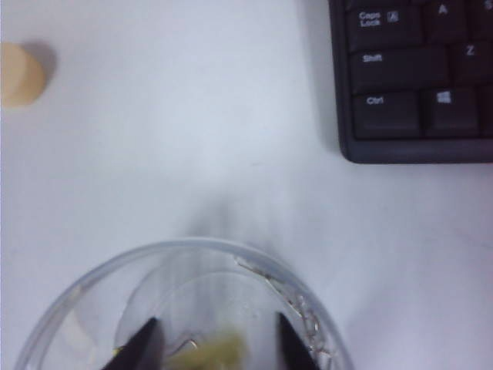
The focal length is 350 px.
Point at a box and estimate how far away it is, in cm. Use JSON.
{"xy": [68, 297], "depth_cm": 16.6}
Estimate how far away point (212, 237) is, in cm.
16.5
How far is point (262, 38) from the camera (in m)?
0.180
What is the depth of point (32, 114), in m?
0.184
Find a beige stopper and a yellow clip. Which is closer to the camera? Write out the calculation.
Beige stopper: at (19, 72), depth ≈ 18.5 cm
Yellow clip: at (221, 351), depth ≈ 15.3 cm
Comparison: 15.3 < 18.5
Answer: yellow clip
